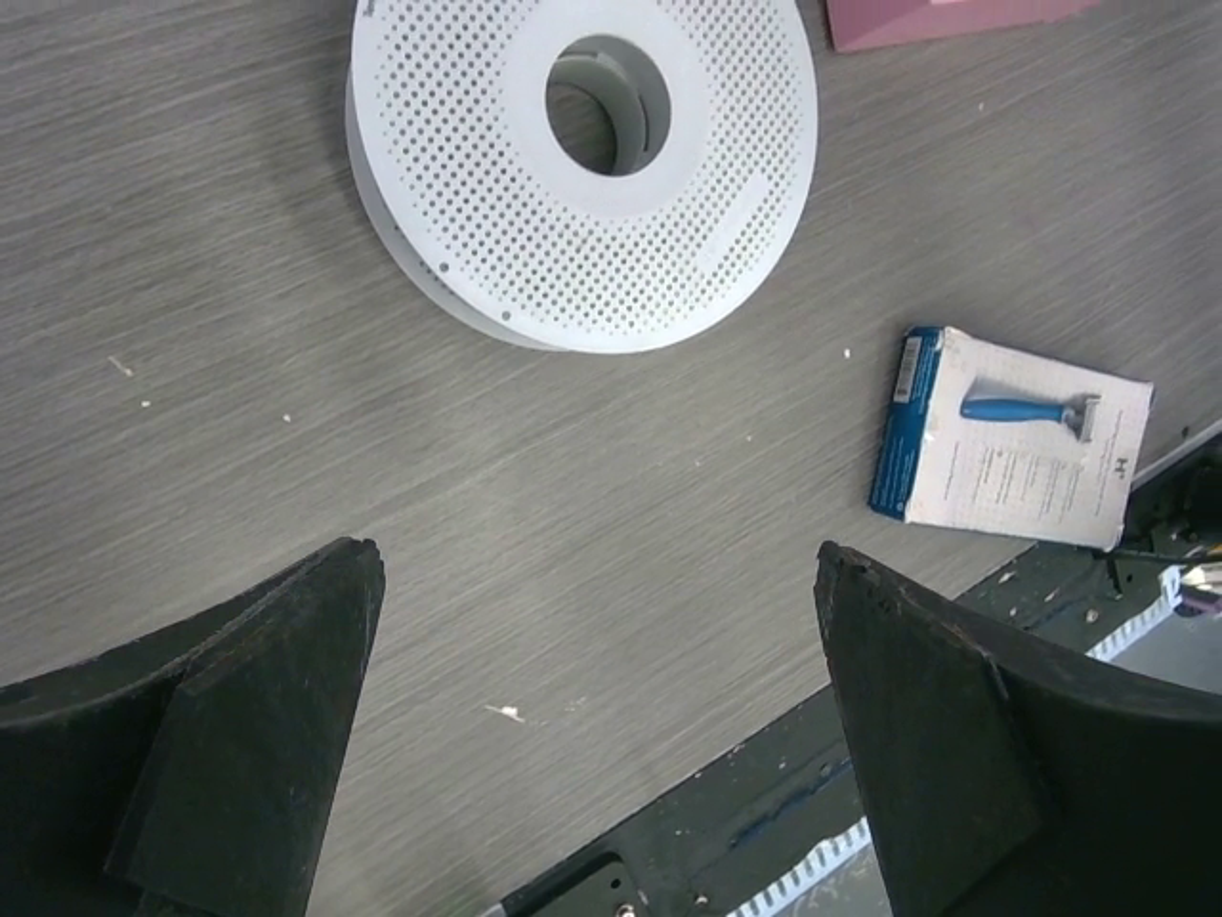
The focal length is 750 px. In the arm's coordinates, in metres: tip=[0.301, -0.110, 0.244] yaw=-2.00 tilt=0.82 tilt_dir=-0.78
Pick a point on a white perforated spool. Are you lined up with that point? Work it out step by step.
White perforated spool: pixel (558, 256)
Going straight down, the gripper lands at: (435, 446)
Error right in the picture: about 0.041 m
Error up in the picture: about 0.081 m
Picture right, in the arm's axes = (cos(yaw), sin(yaw)) = (cos(-2.00), sin(-2.00)) = (-0.416, -0.909)
Picture up, in the arm's axes = (-sin(yaw), cos(yaw)) = (0.909, -0.416)
Move = error right * picture right + error up * picture up = 0.041 * (-0.416, -0.909) + 0.081 * (0.909, -0.416) = (0.057, -0.071) m
New position = tip + move = (0.301, -0.110) + (0.057, -0.071) = (0.358, -0.181) m
Length of the move = sqrt(0.057^2 + (-0.071)^2) = 0.091 m
Lined up (within 0.02 m)? 0.091 >= 0.02, so no
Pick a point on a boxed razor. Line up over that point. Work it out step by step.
Boxed razor: pixel (1007, 440)
Going straight down, the gripper lands at: (435, 446)
Error right in the picture: about 0.335 m
Error up in the picture: about -0.003 m
Picture right, in the arm's axes = (cos(yaw), sin(yaw)) = (cos(-2.00), sin(-2.00)) = (-0.416, -0.909)
Picture up, in the arm's axes = (-sin(yaw), cos(yaw)) = (0.909, -0.416)
Move = error right * picture right + error up * picture up = 0.335 * (-0.416, -0.909) + (-0.003) * (0.909, -0.416) = (-0.142, -0.303) m
New position = tip + move = (0.301, -0.110) + (-0.142, -0.303) = (0.159, -0.413) m
Length of the move = sqrt((-0.142)^2 + (-0.303)^2) = 0.335 m
Lined up to begin with (within 0.02 m)? 0.335 >= 0.02, so no
